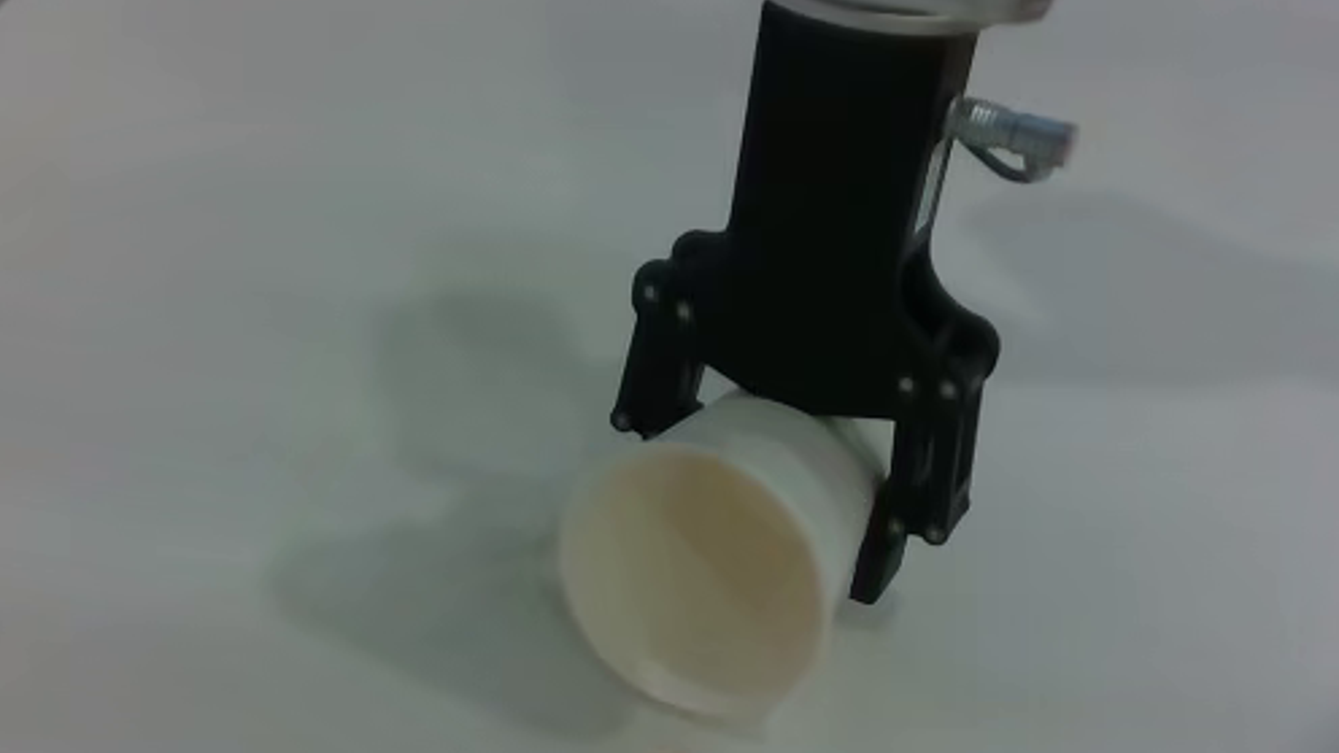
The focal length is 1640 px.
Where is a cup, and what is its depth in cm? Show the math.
Position in the image: (697, 576)
Edges: (663, 706), (747, 399)
Size in pixels = sqrt((747 - 663)^2 + (706 - 399)^2) = 318 px
Real size: about 8.1 cm
Depth = focal length * real size / size in pixels = 1640 * 8.1 / 318 = 41.8 cm
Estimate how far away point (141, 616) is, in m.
0.433
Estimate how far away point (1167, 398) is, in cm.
53.7
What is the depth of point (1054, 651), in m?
0.445
